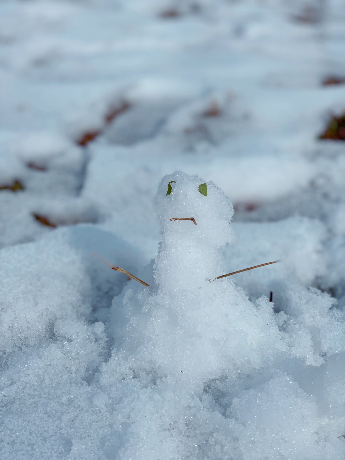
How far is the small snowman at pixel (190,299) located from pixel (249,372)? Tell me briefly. I'd say 6.0cm.
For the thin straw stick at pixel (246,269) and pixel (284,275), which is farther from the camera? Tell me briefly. pixel (284,275)
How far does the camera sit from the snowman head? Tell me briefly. The depth is 29.3cm.
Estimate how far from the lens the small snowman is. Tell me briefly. Maybe 29.7cm.
